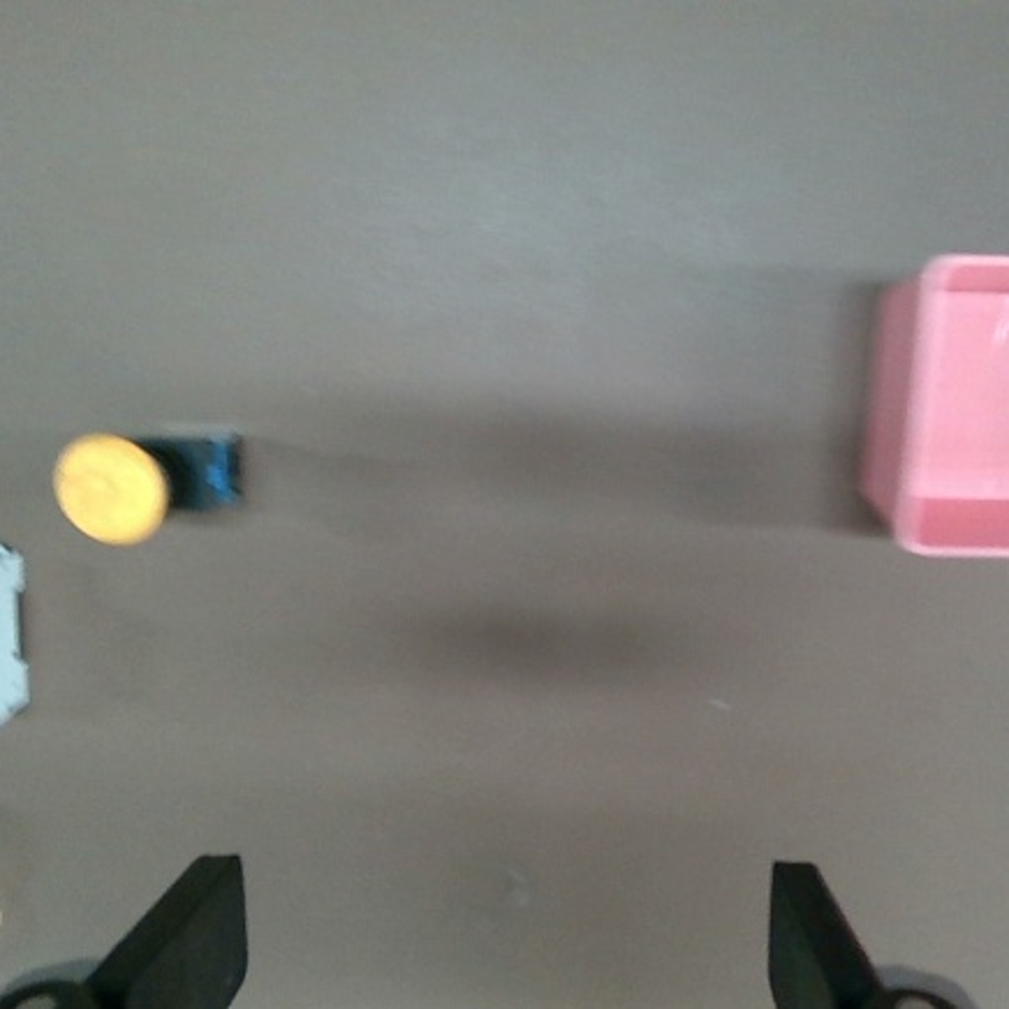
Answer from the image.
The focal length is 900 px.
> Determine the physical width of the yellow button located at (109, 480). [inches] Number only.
1.6
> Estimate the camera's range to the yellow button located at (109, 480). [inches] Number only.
12.5
